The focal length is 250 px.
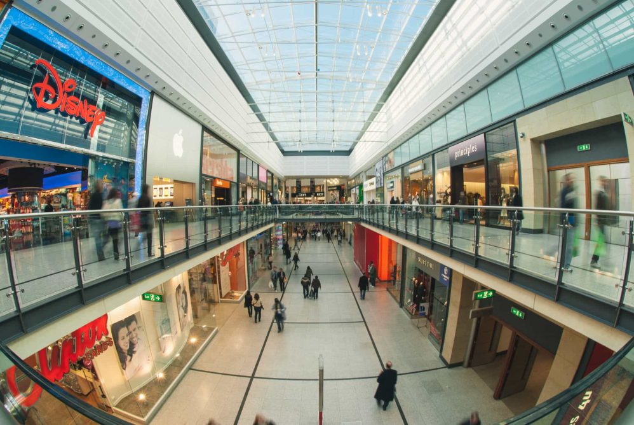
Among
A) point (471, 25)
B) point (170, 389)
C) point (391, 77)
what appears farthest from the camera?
point (391, 77)

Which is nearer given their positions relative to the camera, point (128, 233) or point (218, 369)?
point (128, 233)

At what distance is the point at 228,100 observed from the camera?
1639cm

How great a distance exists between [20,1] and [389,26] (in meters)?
14.0

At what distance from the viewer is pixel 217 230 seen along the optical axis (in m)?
7.73

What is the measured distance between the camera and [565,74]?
7004 mm

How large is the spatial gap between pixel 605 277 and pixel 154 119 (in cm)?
1367

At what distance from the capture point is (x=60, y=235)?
10.5 ft

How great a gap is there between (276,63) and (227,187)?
9193 millimetres

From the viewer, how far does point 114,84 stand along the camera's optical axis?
8.70m

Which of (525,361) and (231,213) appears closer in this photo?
(525,361)

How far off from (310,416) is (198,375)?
3.59m

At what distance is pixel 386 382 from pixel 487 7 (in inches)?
505

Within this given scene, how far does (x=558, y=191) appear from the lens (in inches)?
304

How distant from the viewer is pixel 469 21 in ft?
32.9

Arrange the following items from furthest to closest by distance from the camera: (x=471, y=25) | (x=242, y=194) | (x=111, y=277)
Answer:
1. (x=242, y=194)
2. (x=471, y=25)
3. (x=111, y=277)

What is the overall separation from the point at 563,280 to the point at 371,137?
73.2ft

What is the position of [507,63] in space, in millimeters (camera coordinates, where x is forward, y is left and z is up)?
(8727, -6753, 5248)

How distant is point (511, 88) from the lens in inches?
351

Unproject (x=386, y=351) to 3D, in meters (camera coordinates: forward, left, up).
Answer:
(8.17, -2.30, -4.60)

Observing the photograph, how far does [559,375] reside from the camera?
466cm

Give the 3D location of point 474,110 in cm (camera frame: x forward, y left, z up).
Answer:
(1095, -698, 452)

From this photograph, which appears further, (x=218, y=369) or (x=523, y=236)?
(x=218, y=369)
